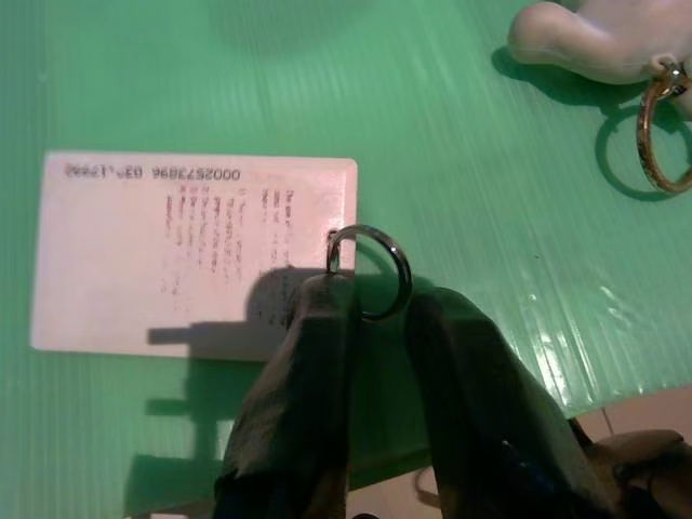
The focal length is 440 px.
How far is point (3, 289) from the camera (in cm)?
12.5
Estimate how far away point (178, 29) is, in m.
0.15
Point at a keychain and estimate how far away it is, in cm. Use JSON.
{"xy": [616, 42], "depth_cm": 10.6}
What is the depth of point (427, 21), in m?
0.14
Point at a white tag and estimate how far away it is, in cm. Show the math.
Position in the image: (174, 254)
Opposite edges: (38, 251), (324, 260)
Apparent span = √((324 − 38)² + (260 − 251)²) = 286 px
Real span ≈ 8.2 cm
Depth = focal length × real span / apparent span = 440 × 8.2 / 286 = 12.6 cm
